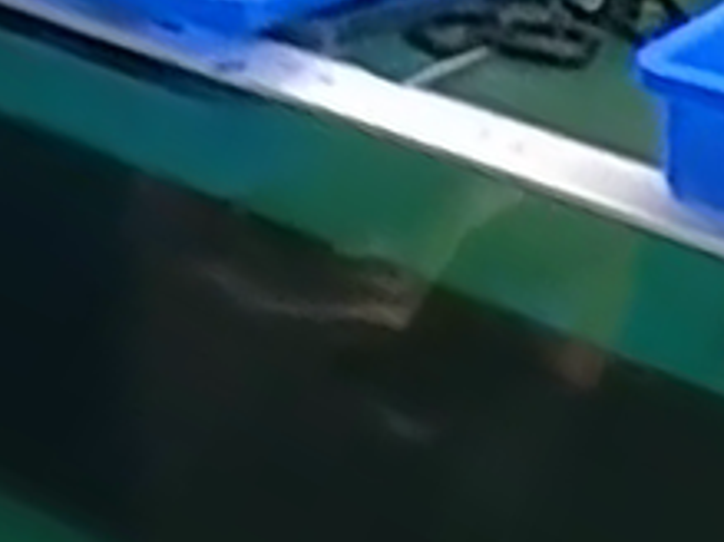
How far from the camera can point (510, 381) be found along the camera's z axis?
4.506ft

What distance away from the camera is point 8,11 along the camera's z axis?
1122 millimetres

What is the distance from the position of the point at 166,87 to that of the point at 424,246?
9.38 inches

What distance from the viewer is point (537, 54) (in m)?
1.090

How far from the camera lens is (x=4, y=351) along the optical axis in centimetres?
91.8

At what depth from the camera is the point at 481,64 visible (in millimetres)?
1089

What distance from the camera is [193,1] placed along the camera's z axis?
42.92 inches

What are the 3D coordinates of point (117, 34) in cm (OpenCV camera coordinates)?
(-11.7, -11.4, 111.5)

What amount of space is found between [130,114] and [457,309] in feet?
1.085

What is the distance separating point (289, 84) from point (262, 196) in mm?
131

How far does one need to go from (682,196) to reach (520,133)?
0.258ft

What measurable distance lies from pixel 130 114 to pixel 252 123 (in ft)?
0.199

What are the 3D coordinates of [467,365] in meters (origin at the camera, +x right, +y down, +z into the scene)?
(0.062, 0.056, 1.355)

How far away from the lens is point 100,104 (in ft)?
3.765

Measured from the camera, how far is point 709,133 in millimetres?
921

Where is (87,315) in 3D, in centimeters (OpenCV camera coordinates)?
(-11.1, 1.8, 94.6)

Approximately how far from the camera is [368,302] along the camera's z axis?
49.37 inches
